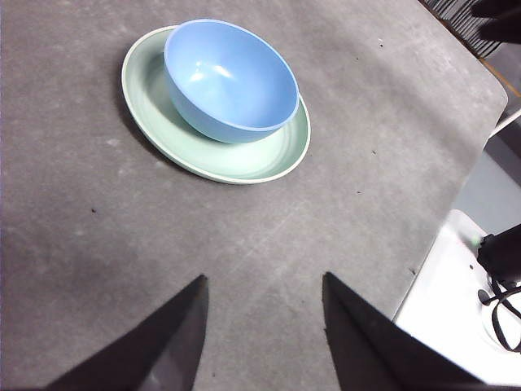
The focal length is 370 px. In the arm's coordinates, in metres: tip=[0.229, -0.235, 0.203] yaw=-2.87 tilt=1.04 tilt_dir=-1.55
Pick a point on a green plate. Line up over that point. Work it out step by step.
Green plate: at (263, 160)
Where the gripper would land: (170, 380)
Gap right in the image ≈ 0.063 m
Gap up in the image ≈ 0.212 m
Image right, in the arm's axes = (cos(yaw), sin(yaw)) = (cos(-2.87), sin(-2.87)) = (-0.963, -0.268)
Image up, in the arm's axes = (-sin(yaw), cos(yaw)) = (0.268, -0.963)
Move = gap right × image right + gap up × image up = 0.063 × (-0.963, -0.268) + 0.212 × (0.268, -0.963) = (-0.004, -0.221) m
New position = tip + move = (0.229, -0.235) + (-0.004, -0.221) = (0.225, -0.456) m
Length of the move = √((-0.004)² + (-0.221)²) = 0.221 m
Already lined up (within 0.02 m)? 0.221 ≥ 0.02, so no
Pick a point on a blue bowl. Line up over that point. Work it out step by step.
Blue bowl: at (234, 89)
Where the gripper would land: (170, 380)
Gap right in the image ≈ 0.022 m
Gap up in the image ≈ 0.293 m
Image right, in the arm's axes = (cos(yaw), sin(yaw)) = (cos(-2.87), sin(-2.87)) = (-0.963, -0.268)
Image up, in the arm's axes = (-sin(yaw), cos(yaw)) = (0.268, -0.963)
Move = gap right × image right + gap up × image up = 0.022 × (-0.963, -0.268) + 0.293 × (0.268, -0.963) = (0.057, -0.288) m
New position = tip + move = (0.229, -0.235) + (0.057, -0.288) = (0.286, -0.523) m
Length of the move = √(0.057² + (-0.288)²) = 0.294 m
Already lined up (within 0.02 m)? 0.294 ≥ 0.02, so no
